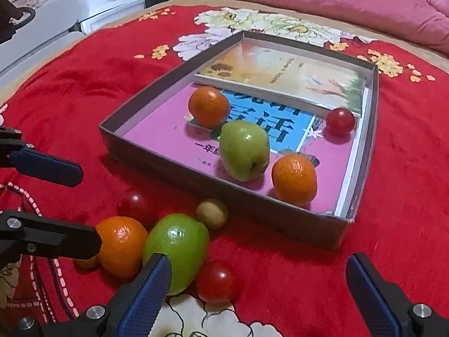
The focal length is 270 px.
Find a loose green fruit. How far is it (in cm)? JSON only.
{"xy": [177, 250], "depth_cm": 14.8}
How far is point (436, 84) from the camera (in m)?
0.355
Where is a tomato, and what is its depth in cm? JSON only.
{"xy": [216, 280], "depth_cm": 15.4}
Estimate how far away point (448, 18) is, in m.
0.522
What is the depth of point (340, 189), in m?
0.216
